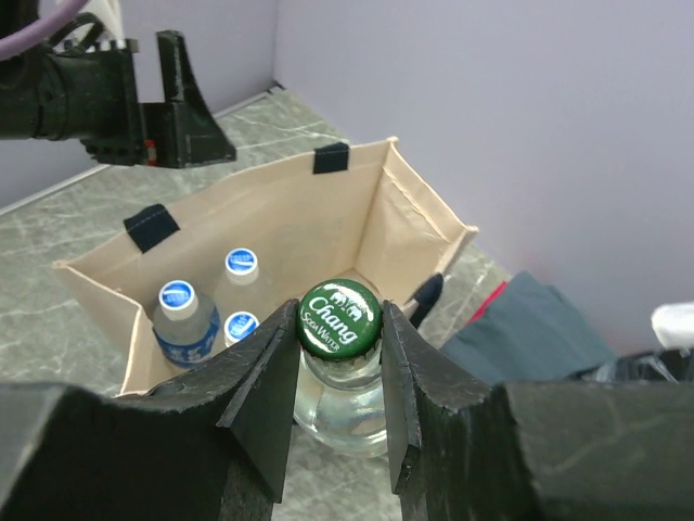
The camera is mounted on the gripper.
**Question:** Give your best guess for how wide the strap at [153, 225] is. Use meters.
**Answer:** Approximately 0.037 m

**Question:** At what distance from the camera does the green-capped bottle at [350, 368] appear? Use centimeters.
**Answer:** Approximately 8.7 cm

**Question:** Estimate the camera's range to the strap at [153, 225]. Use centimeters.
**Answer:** Approximately 35.8 cm

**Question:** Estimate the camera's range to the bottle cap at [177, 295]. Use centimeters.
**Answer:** Approximately 37.5 cm

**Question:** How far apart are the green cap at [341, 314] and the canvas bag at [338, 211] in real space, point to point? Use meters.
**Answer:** Approximately 0.383 m

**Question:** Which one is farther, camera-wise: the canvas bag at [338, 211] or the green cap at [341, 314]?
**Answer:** The canvas bag

